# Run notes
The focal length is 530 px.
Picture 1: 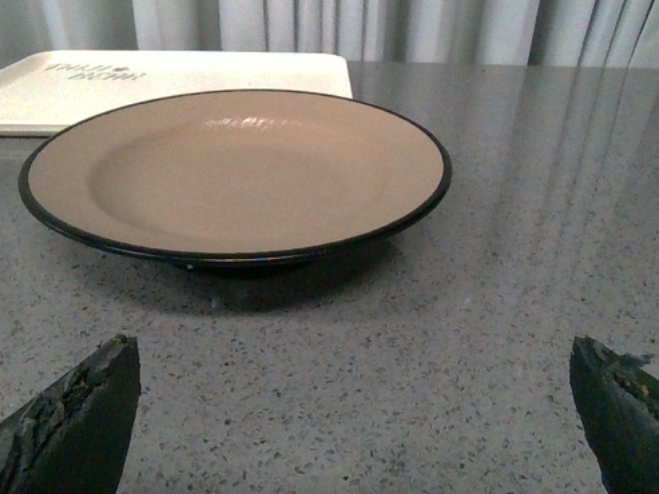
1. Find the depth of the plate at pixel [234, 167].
Approx. 32.7 cm
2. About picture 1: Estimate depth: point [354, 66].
Approx. 64.6 cm
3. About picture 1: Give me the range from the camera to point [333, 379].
Approx. 20.7 cm
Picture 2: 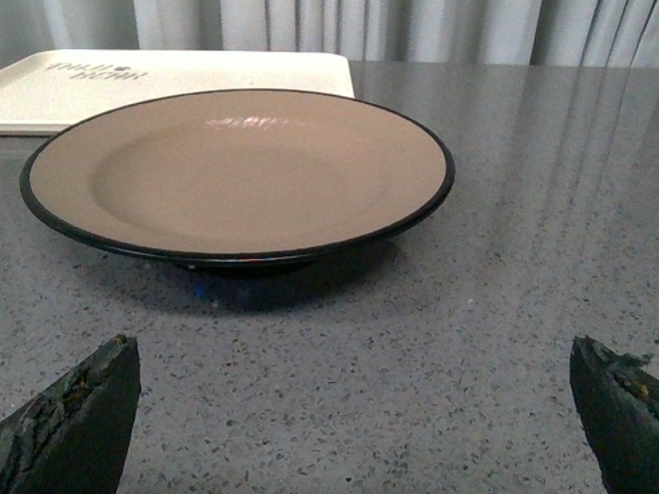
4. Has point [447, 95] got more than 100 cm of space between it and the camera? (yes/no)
No
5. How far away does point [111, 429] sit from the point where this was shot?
Approx. 8.6 cm
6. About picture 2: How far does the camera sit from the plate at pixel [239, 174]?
Approx. 32.1 cm
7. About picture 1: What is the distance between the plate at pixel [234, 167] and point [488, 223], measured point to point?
Approx. 15.8 cm
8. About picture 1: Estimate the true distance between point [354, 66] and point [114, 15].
Approx. 32.8 cm
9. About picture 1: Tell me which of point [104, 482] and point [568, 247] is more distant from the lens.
Point [568, 247]
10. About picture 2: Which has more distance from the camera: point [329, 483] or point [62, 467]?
Point [329, 483]
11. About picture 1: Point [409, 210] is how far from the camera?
Approx. 23.8 cm
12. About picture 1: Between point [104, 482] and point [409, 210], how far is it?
Approx. 17.7 cm
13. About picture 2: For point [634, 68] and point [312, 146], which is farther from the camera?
Point [634, 68]
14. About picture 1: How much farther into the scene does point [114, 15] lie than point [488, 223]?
Approx. 35.4 cm
